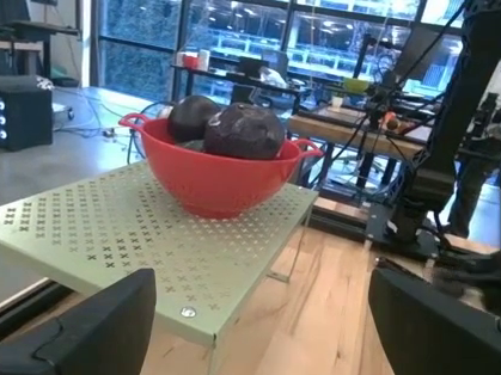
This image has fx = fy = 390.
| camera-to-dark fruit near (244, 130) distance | 30 centimetres |
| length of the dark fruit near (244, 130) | 6 centimetres |
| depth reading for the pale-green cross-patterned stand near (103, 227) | 31 centimetres |
